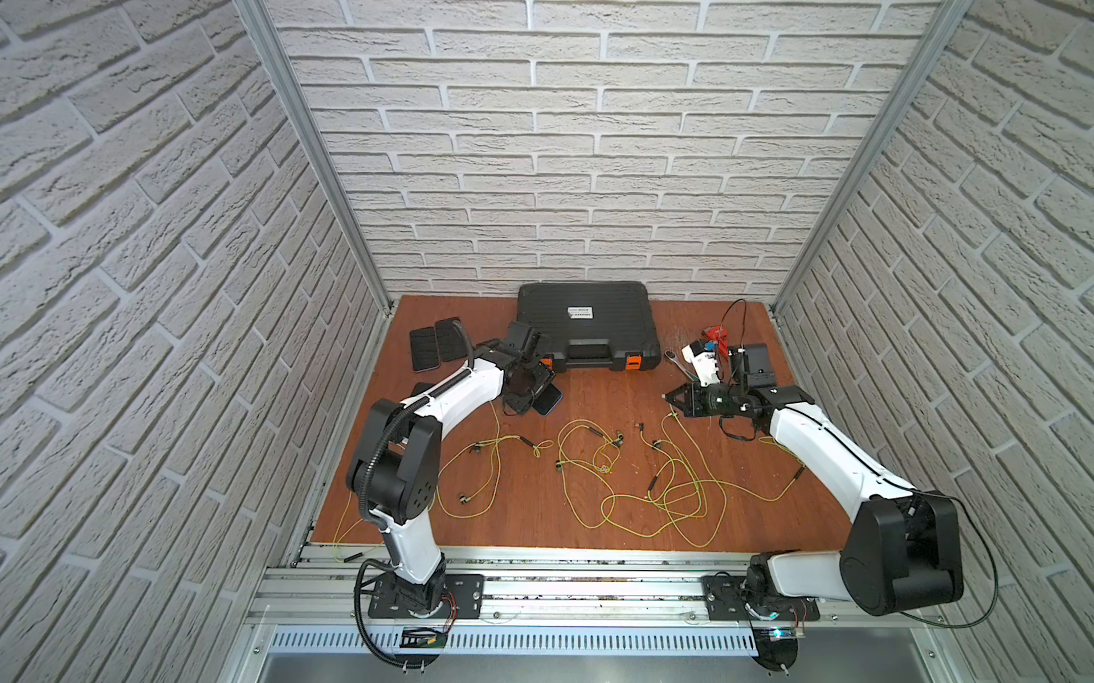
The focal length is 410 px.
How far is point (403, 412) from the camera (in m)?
0.486
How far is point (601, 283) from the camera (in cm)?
120.1
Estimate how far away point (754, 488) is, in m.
0.892
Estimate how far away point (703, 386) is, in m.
0.773
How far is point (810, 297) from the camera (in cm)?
113.1
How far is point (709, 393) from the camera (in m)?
0.755
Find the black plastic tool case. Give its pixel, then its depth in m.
(594, 324), 1.107 m
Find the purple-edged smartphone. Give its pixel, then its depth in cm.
(424, 350), 111.2 cm
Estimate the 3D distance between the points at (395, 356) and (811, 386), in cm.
112.8
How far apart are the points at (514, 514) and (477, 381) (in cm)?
38.1
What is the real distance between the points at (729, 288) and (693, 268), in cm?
14.0
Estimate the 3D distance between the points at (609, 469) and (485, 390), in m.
0.409
